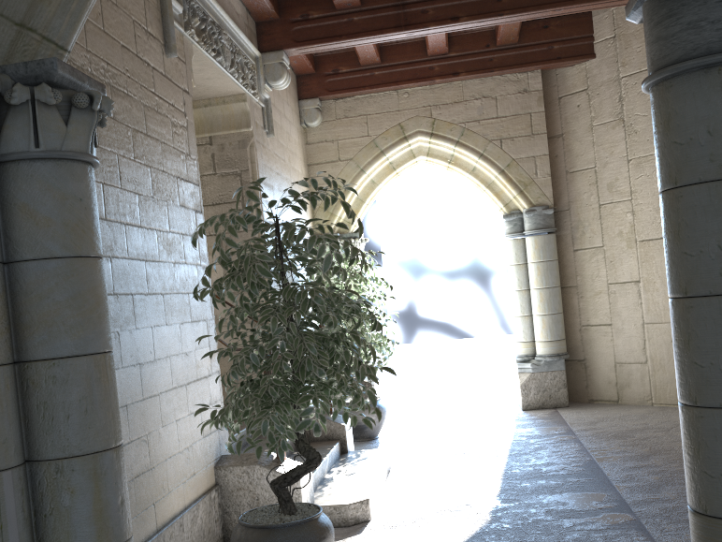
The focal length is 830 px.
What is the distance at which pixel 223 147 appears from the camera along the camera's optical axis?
557 cm

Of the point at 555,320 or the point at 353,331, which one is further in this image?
the point at 555,320

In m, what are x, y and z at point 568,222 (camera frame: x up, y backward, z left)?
(0.43, -7.47, -1.83)

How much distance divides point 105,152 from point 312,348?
107cm

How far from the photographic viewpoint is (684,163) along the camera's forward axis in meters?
1.76

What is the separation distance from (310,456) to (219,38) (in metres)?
2.74

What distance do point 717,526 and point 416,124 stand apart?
6.03 m

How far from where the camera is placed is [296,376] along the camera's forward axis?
296 centimetres

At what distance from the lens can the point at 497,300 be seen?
9201mm

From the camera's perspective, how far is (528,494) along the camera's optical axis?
14.3ft

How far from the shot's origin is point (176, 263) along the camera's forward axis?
3.73 metres

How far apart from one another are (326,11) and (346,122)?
1.69 metres

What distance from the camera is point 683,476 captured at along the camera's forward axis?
4.47 meters

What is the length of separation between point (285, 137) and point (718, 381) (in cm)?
530

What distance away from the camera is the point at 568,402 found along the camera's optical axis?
23.8 feet

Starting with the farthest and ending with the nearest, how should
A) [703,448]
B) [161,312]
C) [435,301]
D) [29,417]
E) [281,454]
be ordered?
[435,301], [161,312], [281,454], [29,417], [703,448]

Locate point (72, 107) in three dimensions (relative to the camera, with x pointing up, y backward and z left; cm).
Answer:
(39, -196, 68)

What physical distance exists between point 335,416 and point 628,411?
424 centimetres

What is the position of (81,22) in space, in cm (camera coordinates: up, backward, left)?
(59, -200, 67)

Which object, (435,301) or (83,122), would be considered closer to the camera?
(83,122)

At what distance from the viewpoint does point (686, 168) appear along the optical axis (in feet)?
5.77

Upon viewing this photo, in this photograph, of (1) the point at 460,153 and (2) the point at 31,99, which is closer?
(2) the point at 31,99

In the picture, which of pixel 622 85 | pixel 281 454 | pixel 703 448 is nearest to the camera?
pixel 703 448
